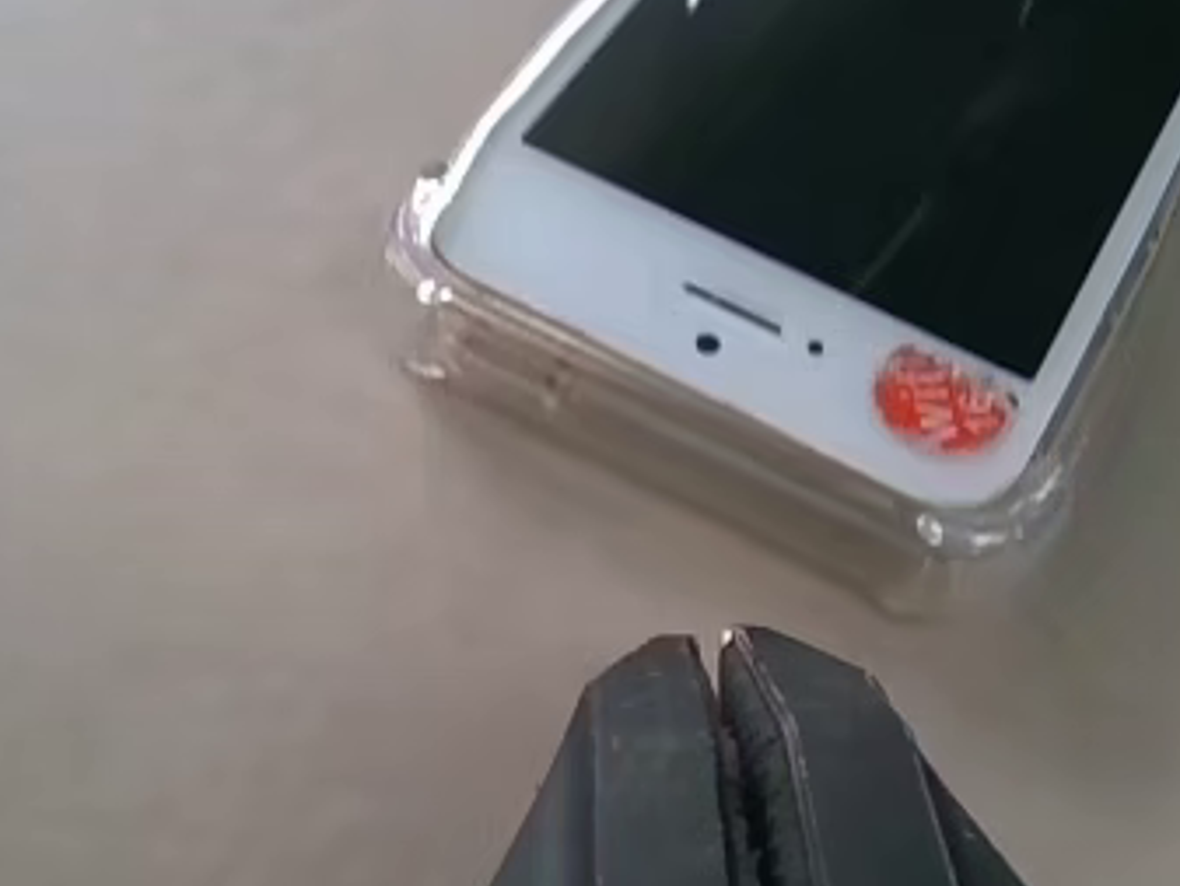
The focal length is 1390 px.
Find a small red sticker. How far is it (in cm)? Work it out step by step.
Location: (940, 404)
Opposite edges: (880, 376), (999, 436)
Apparent size = sqrt((999 - 880)**2 + (436 - 376)**2) = 133 px
True size ~ 1.1 cm
Distance = focal length * true size / apparent size = 1390 * 1.1 / 133 = 11.5 cm
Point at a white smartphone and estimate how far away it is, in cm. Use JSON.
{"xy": [845, 155], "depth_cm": 12.7}
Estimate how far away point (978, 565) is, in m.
0.12
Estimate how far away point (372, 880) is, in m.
0.10
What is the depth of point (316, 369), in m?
0.12
